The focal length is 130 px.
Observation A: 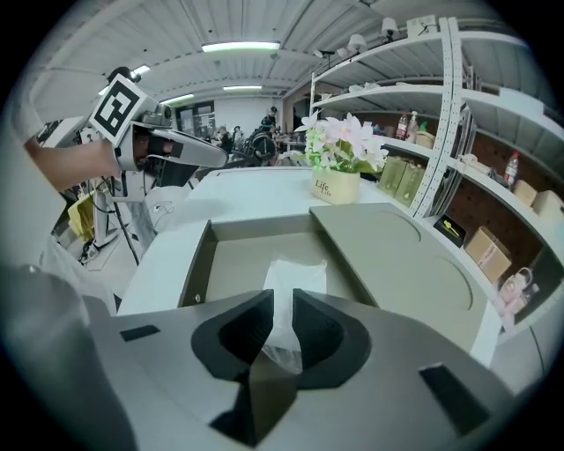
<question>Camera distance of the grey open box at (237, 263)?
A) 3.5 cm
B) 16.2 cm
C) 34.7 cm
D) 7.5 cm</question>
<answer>B) 16.2 cm</answer>
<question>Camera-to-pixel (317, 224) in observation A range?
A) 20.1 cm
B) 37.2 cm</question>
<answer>A) 20.1 cm</answer>
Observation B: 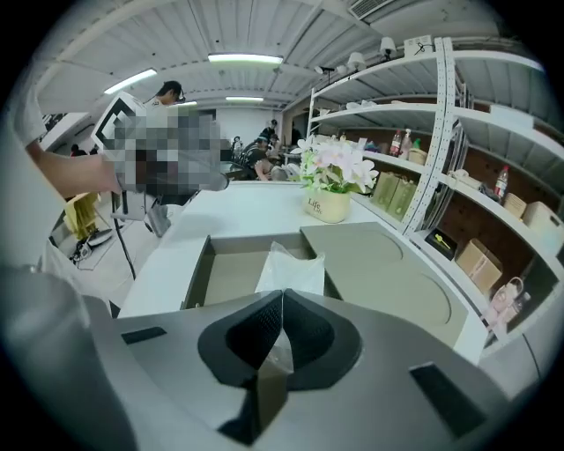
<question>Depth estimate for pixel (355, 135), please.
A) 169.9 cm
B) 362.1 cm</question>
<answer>A) 169.9 cm</answer>
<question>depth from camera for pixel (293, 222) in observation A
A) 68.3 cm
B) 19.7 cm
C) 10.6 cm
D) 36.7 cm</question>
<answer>B) 19.7 cm</answer>
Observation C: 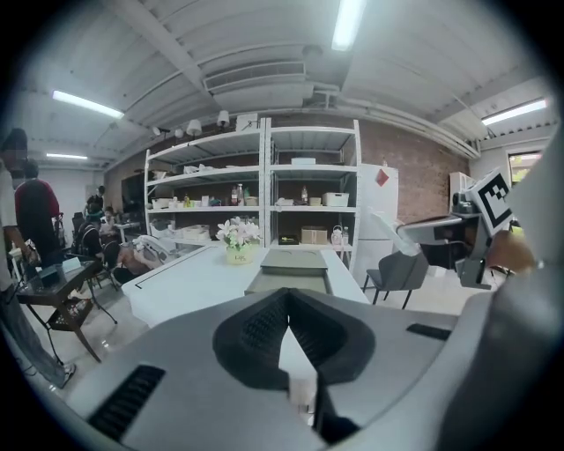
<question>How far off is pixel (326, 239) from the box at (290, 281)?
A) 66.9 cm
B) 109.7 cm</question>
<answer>B) 109.7 cm</answer>
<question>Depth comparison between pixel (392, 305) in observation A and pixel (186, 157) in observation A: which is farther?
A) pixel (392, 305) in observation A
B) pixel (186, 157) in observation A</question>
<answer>B) pixel (186, 157) in observation A</answer>
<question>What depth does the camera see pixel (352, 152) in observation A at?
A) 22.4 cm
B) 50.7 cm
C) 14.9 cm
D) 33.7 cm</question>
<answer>A) 22.4 cm</answer>
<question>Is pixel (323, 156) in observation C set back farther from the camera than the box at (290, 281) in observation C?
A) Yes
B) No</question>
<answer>A) Yes</answer>
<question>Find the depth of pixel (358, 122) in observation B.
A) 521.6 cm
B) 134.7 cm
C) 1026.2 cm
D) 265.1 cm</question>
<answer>B) 134.7 cm</answer>
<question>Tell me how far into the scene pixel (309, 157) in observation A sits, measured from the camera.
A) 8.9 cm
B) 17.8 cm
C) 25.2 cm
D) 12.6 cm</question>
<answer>C) 25.2 cm</answer>
